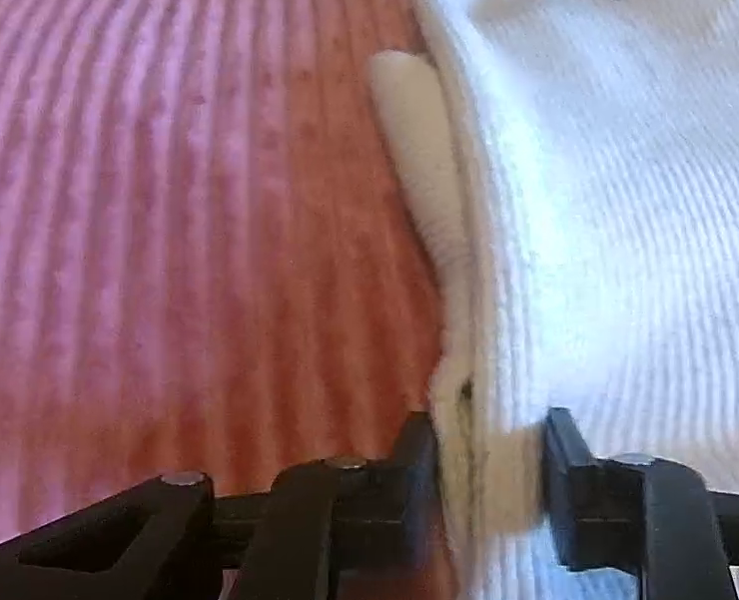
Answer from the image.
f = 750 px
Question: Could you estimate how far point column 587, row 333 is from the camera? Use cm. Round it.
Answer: 15 centimetres

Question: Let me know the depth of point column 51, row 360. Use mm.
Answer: 179 millimetres

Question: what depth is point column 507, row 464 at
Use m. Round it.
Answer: 0.13 metres

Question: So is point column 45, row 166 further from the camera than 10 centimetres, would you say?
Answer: yes

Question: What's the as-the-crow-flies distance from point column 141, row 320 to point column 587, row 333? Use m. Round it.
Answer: 0.11 metres

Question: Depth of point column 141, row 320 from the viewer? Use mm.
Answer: 188 millimetres

